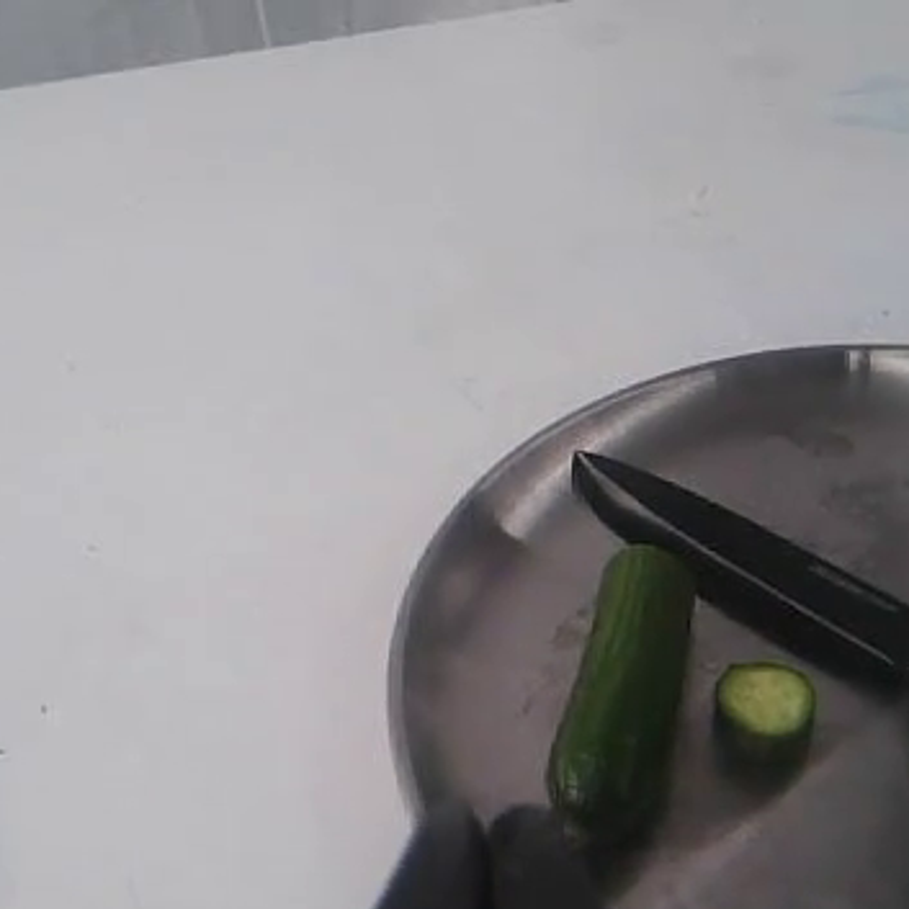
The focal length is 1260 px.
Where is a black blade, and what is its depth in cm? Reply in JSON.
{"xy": [773, 585], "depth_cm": 32.4}
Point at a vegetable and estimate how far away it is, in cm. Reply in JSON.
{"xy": [614, 740], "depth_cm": 27.3}
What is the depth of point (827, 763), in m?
0.283
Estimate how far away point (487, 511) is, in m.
0.348
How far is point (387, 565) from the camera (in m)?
0.348
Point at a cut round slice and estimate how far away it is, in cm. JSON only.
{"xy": [763, 696], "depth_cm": 29.3}
